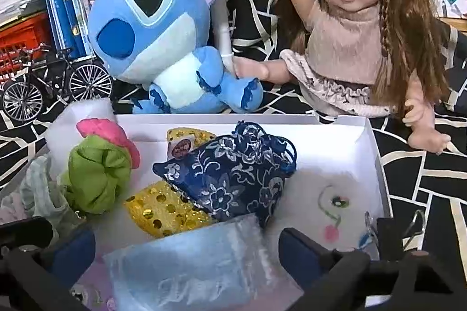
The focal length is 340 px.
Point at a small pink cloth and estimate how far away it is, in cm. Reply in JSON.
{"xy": [111, 131], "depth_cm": 25.8}
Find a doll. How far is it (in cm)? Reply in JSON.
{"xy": [371, 57], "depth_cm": 29.9}
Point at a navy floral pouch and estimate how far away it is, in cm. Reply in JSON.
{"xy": [238, 172], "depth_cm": 20.2}
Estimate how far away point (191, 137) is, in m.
0.233
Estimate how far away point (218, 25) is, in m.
0.394
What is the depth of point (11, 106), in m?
0.468
